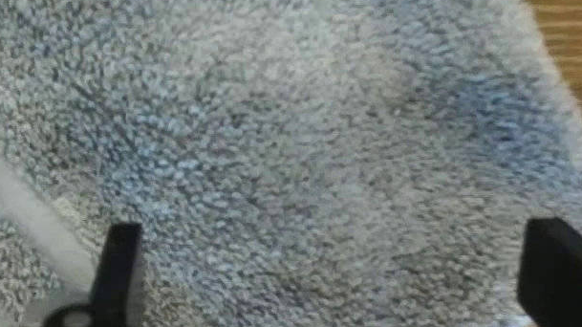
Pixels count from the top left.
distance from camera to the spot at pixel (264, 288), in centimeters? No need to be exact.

19

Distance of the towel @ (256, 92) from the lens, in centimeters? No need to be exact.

18

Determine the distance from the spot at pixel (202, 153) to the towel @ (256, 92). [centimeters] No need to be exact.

2

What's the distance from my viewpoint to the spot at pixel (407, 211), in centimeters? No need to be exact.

19

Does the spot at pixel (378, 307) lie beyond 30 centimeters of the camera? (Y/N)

N

